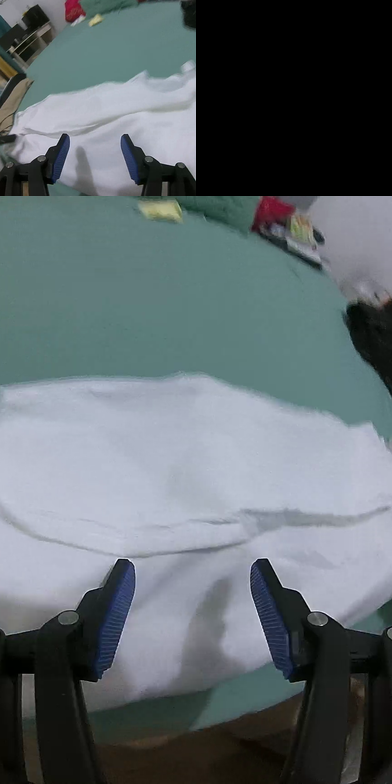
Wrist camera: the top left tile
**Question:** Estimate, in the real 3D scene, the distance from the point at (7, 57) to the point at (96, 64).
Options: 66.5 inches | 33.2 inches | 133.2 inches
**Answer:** 66.5 inches

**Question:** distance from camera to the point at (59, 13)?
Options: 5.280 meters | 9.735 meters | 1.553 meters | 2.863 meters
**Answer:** 1.553 meters

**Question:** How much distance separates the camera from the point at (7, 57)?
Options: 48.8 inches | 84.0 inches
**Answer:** 48.8 inches

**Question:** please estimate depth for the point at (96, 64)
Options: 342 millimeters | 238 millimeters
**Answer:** 342 millimeters

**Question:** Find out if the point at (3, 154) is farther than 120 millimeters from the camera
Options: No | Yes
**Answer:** Yes

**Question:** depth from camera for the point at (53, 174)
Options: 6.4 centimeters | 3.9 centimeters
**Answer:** 6.4 centimeters

